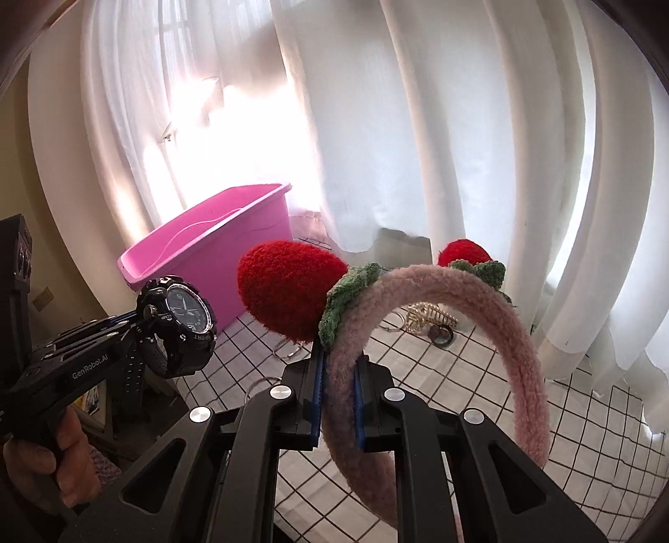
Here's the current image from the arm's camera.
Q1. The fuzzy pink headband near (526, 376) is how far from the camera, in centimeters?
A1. Roughly 9.4 cm.

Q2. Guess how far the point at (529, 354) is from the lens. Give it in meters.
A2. Roughly 0.094 m.

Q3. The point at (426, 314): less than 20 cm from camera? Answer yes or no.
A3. No.

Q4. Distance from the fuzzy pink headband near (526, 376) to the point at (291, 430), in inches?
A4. Roughly 4.3 in.

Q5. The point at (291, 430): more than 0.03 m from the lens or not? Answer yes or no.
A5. Yes.

